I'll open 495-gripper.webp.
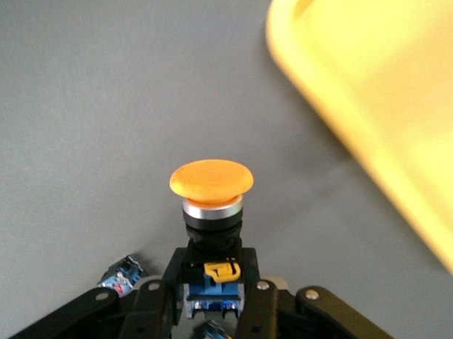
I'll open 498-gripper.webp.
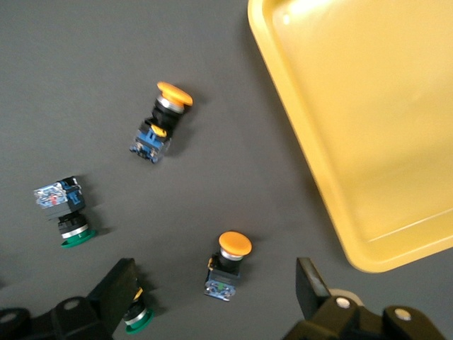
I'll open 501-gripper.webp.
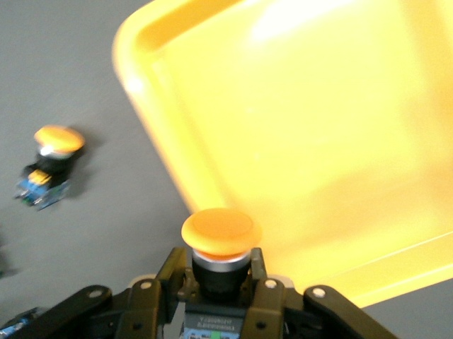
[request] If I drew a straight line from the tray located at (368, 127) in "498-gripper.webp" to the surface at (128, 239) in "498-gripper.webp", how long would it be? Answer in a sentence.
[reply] The real-world distance between the tray located at (368, 127) in "498-gripper.webp" and the surface at (128, 239) in "498-gripper.webp" is approximately 31.5 cm.
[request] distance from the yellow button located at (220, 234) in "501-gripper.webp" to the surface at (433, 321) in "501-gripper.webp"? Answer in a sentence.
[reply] The direct distance between the yellow button located at (220, 234) in "501-gripper.webp" and the surface at (433, 321) in "501-gripper.webp" works out to 31.8 cm.
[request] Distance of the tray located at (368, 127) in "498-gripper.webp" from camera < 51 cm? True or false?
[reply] True.
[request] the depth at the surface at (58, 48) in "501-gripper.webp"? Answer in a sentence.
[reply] The photo places the surface at (58, 48) in "501-gripper.webp" at a depth of 26.8 cm.
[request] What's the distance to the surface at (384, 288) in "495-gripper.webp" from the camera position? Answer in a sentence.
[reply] Along the camera's viewing axis, the surface at (384, 288) in "495-gripper.webp" is 32.1 cm out.
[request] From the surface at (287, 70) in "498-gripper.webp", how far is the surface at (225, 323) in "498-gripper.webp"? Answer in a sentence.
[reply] The straight-line distance between the surface at (287, 70) in "498-gripper.webp" and the surface at (225, 323) in "498-gripper.webp" is 33.2 cm.
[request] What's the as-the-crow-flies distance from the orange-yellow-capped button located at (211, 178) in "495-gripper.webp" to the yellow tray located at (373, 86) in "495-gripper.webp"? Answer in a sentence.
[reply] Measured point to point, the orange-yellow-capped button located at (211, 178) in "495-gripper.webp" and the yellow tray located at (373, 86) in "495-gripper.webp" are 17.4 cm apart.
